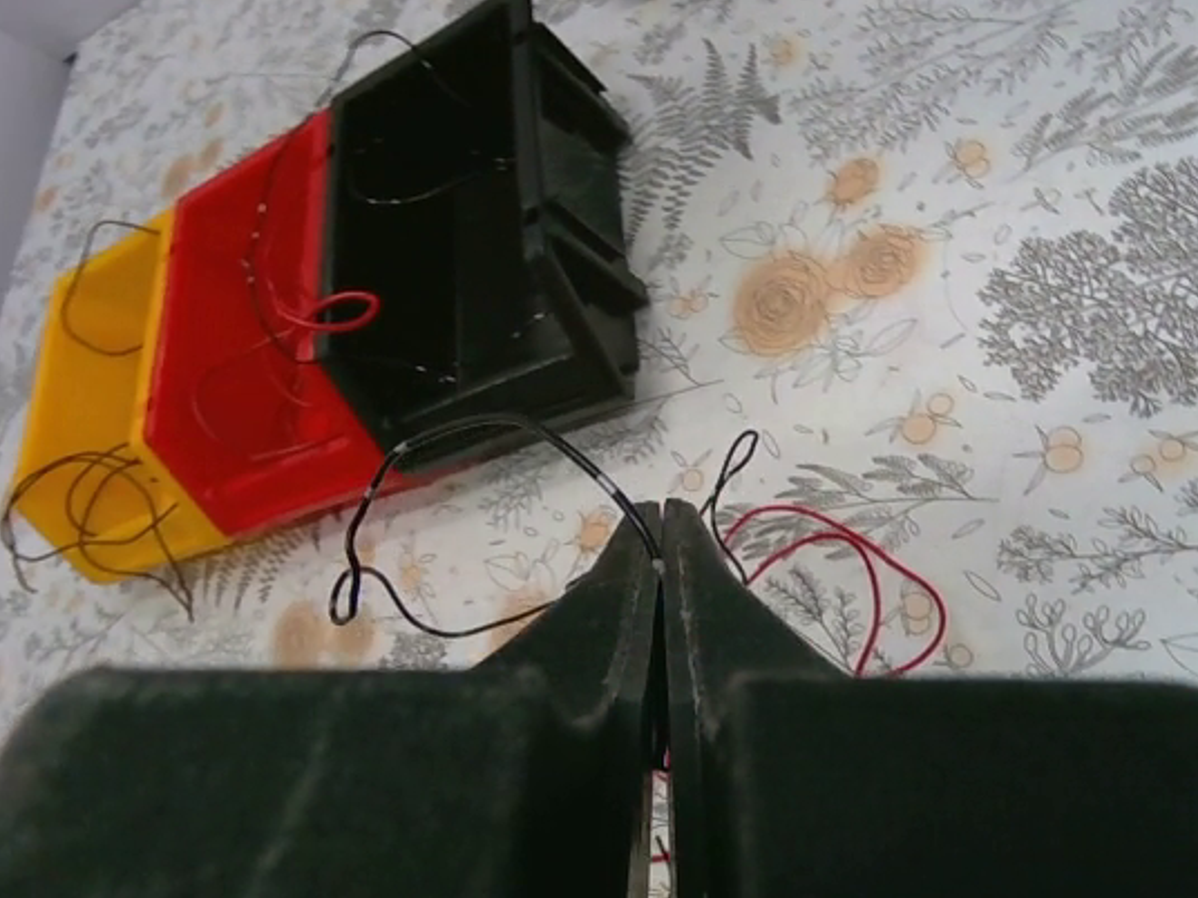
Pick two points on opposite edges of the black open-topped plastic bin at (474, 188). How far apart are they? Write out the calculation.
Physical size ≈ 12.8 cm
Opposite edges: (327, 228), (618, 196)
Size in the image = √((618 - 327)² + (228 - 196)²) = 293 px
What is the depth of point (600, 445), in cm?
37.1
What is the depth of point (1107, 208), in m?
0.291
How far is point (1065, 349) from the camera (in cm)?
28.5
